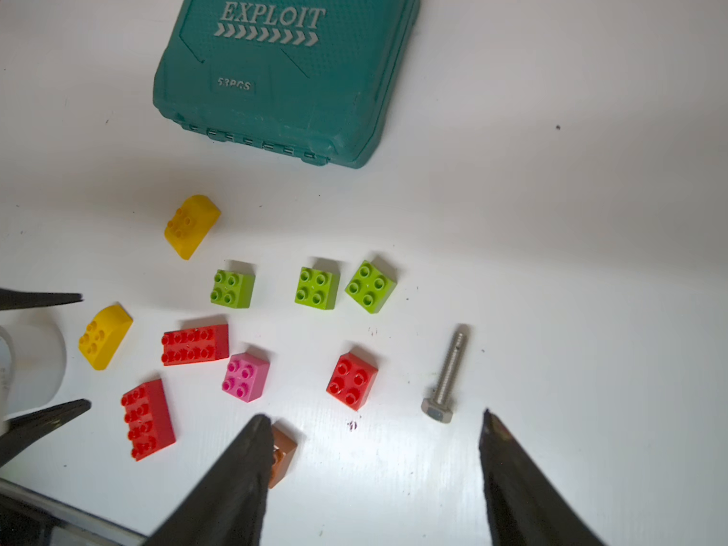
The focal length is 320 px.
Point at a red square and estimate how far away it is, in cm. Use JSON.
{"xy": [351, 381], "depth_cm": 26.8}
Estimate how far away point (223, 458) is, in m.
0.075
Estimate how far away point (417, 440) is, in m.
0.266
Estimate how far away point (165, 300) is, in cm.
35.5
